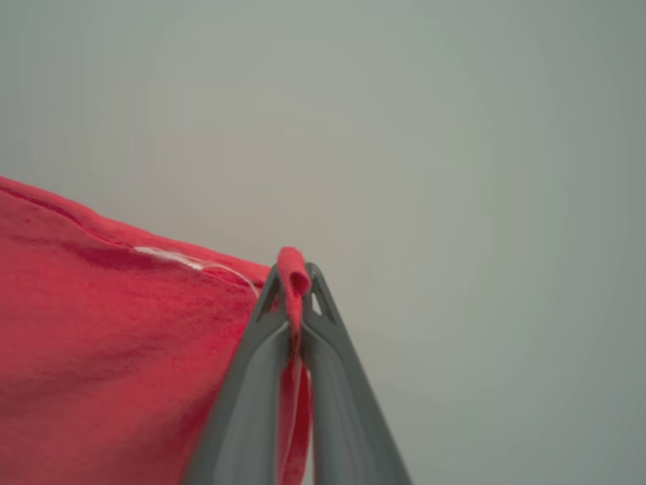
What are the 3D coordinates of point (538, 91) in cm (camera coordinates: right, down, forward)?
(17.9, -12.5, 29.2)

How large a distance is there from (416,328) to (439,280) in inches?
1.92

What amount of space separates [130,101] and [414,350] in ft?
1.19

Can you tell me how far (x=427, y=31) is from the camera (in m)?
0.28

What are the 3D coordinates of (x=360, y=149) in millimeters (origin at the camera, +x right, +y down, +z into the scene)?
(32, -80, 292)

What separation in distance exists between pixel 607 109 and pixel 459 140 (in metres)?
0.13

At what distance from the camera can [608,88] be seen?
0.29 metres

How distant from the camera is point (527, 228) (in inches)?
11.76

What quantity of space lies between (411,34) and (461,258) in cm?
19.4

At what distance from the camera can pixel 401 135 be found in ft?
0.95

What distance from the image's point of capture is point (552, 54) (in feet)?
0.95

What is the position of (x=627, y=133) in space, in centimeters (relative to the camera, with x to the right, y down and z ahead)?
(25.8, -9.3, 30.0)

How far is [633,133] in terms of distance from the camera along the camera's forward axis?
30.0 centimetres

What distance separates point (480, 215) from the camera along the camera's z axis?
0.30 m

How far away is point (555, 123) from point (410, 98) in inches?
4.83

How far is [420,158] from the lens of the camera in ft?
0.96

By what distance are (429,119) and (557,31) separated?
12.8 cm

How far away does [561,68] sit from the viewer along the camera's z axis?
0.29 meters
